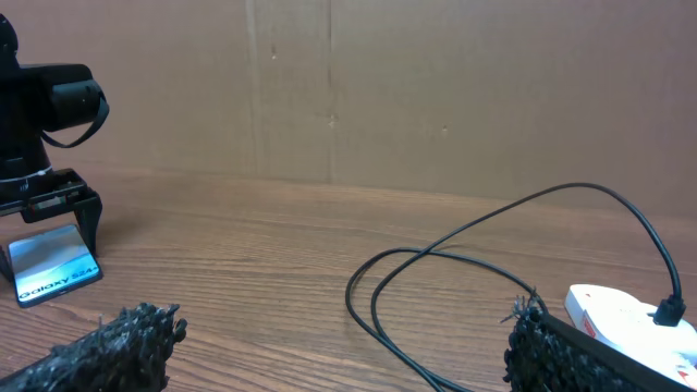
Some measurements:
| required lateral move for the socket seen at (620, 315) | right |
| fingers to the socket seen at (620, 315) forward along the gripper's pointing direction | 15 cm |
